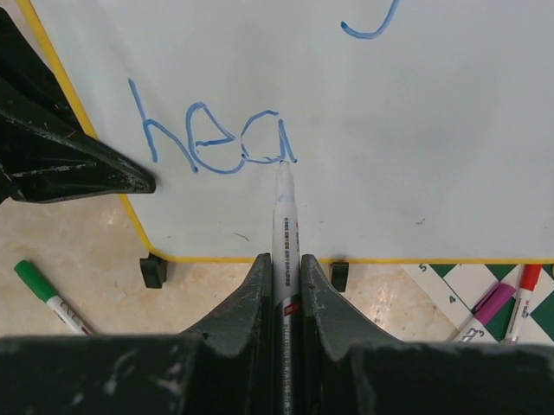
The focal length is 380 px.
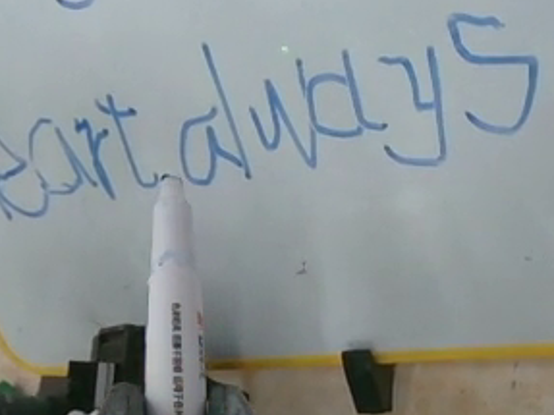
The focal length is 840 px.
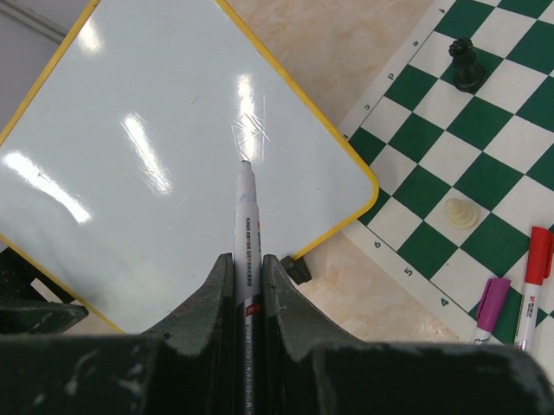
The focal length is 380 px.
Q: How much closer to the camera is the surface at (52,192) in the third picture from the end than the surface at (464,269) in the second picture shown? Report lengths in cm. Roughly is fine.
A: 8 cm
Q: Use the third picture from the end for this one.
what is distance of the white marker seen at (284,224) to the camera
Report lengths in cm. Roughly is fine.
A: roughly 14 cm
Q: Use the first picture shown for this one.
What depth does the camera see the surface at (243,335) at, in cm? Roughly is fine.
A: roughly 7 cm
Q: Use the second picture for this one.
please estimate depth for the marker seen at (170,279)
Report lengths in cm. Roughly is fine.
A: roughly 15 cm
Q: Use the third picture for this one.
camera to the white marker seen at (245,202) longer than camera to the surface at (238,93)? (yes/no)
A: no
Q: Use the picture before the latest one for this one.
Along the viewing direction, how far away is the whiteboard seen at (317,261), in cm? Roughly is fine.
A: roughly 35 cm
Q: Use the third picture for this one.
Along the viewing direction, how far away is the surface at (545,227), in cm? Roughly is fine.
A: roughly 28 cm
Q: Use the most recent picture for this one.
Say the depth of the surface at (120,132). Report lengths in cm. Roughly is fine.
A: roughly 31 cm
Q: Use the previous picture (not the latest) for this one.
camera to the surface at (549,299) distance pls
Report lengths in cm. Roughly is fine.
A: roughly 32 cm
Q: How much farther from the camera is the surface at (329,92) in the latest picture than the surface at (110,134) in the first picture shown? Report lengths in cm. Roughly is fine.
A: 19 cm
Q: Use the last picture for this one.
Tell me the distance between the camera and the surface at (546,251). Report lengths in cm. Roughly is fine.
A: roughly 27 cm
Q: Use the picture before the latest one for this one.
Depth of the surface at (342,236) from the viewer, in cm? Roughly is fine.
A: roughly 34 cm
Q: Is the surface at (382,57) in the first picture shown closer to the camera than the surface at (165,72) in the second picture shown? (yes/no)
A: yes
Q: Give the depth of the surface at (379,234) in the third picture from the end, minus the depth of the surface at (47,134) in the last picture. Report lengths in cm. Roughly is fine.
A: -6 cm
